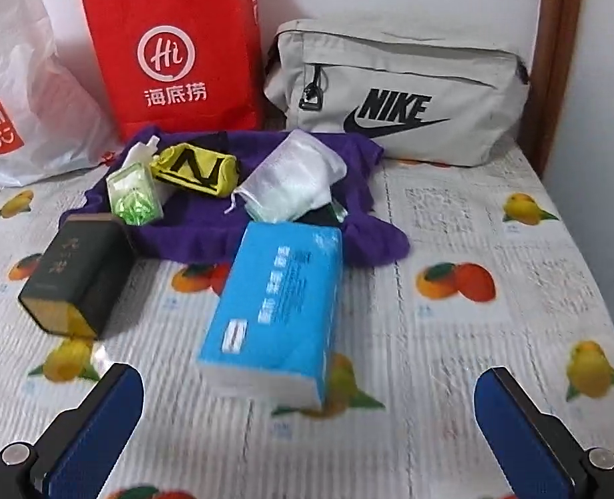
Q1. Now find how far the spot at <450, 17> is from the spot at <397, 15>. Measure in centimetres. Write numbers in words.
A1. nine centimetres

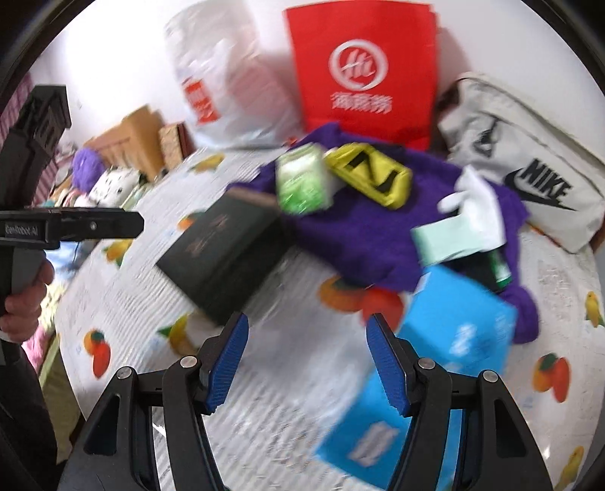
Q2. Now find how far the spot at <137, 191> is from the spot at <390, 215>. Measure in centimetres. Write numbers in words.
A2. one hundred sixteen centimetres

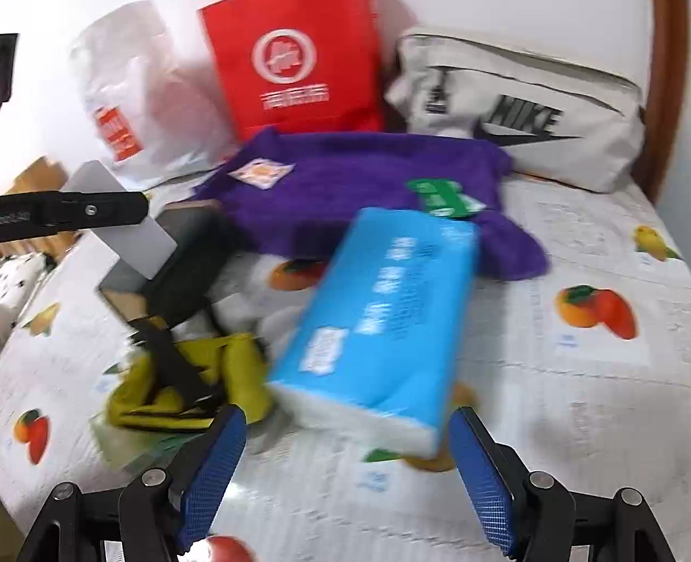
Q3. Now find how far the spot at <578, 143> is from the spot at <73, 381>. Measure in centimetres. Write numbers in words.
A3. sixty-two centimetres

